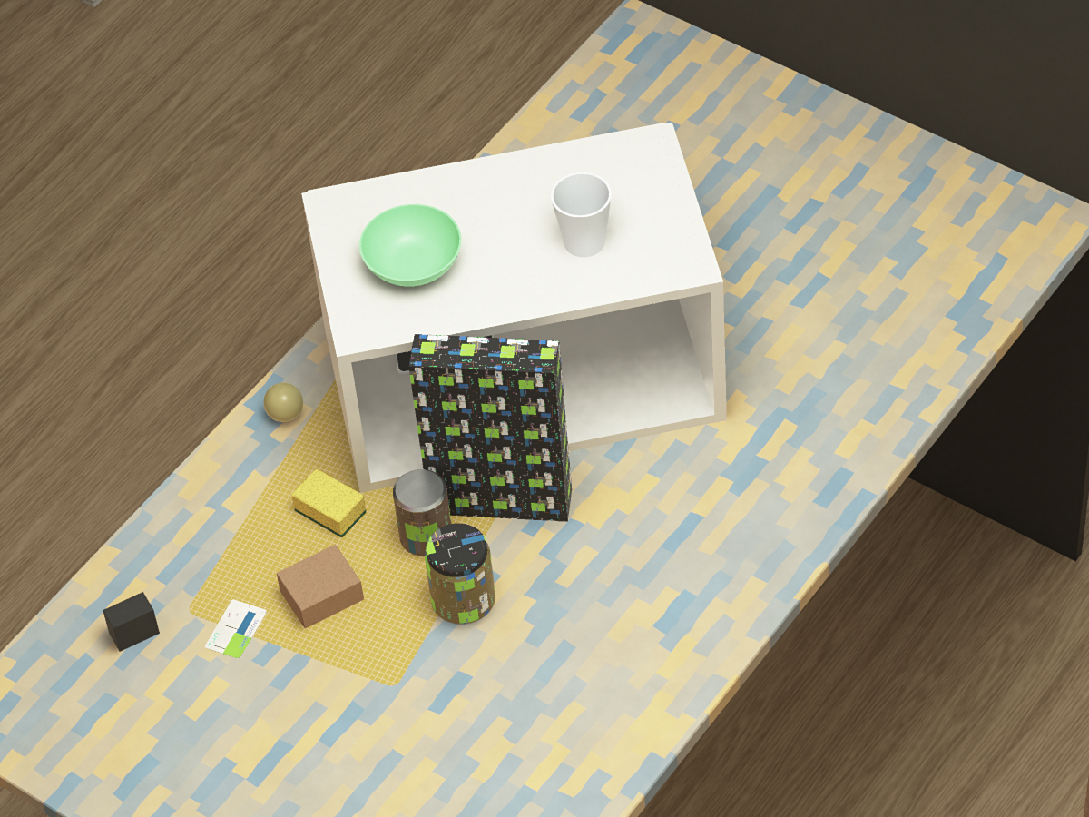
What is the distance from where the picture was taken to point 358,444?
4.566 meters

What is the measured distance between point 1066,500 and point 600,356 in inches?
42.42

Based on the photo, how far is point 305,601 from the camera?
4.482 metres

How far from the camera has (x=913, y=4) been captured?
4.844 metres

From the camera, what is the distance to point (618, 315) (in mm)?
4804

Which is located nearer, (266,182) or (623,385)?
(623,385)

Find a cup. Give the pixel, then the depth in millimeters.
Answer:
(582, 212), 4517 millimeters

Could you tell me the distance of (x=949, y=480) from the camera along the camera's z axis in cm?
562.8

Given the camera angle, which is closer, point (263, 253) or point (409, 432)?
point (409, 432)

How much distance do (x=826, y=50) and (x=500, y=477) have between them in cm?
95.3

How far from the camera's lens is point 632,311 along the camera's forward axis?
15.770ft

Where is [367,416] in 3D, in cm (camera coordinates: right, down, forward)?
(-25.2, 1.1, 471.3)

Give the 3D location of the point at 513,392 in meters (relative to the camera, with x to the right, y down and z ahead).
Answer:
(-0.042, -0.021, 4.384)

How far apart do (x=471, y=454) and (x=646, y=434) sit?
12.02 inches

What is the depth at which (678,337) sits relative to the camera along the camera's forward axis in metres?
4.771

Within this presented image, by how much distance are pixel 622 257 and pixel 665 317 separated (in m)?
0.315

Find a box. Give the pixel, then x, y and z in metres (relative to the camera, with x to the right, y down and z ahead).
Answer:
[494,424], at (-0.068, 0.021, 4.441)

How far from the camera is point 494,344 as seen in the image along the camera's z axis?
437.9 centimetres
